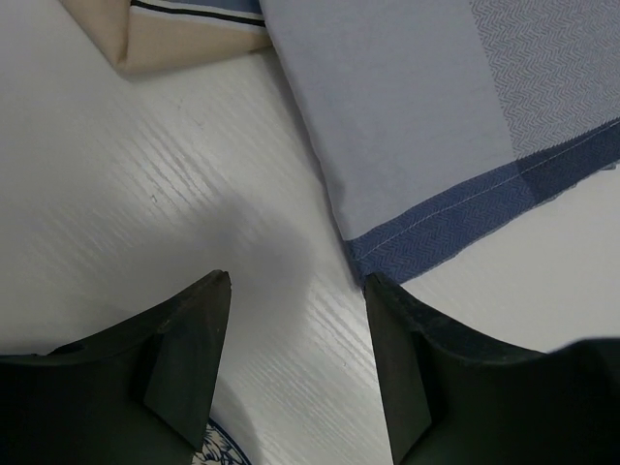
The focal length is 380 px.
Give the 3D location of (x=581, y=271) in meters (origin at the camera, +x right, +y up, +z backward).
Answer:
(0.165, -0.021, -0.230)

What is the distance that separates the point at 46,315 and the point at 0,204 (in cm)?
4.8

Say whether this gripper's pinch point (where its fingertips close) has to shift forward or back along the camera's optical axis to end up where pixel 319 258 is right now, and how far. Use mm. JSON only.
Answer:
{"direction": "forward", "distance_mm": 37}

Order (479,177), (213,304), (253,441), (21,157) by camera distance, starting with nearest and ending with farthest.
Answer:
(213,304), (21,157), (253,441), (479,177)

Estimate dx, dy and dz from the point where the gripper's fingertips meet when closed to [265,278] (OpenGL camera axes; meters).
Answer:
(-0.016, -0.003, -0.030)

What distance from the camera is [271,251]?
0.592 ft

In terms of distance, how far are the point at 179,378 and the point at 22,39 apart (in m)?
0.154

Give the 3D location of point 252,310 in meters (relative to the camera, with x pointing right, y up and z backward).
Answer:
(-0.028, -0.034, -0.178)

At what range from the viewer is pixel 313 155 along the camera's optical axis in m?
0.186

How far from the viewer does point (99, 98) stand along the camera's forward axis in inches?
6.28

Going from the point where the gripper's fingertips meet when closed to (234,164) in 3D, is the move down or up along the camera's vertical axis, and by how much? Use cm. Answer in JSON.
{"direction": "up", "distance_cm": 5.0}

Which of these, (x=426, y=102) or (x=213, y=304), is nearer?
(x=213, y=304)

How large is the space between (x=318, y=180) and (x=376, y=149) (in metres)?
0.034

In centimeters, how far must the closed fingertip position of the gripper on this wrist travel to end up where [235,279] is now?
4.0

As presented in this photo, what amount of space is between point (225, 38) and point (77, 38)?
0.199 ft

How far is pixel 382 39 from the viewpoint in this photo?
0.183 meters

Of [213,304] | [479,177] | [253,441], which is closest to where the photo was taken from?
[213,304]

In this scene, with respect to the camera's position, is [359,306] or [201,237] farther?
[359,306]

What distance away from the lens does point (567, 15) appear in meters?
0.202

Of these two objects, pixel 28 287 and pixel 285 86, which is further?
pixel 285 86

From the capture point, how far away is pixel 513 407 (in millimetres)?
47

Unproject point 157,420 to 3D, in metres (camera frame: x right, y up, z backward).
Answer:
(-0.033, -0.039, -0.079)

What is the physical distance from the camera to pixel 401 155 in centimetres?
19.6

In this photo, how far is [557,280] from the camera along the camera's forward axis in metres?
0.225

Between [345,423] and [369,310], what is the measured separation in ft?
0.277

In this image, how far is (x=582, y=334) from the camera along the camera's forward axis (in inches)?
9.08

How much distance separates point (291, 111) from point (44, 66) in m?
0.104
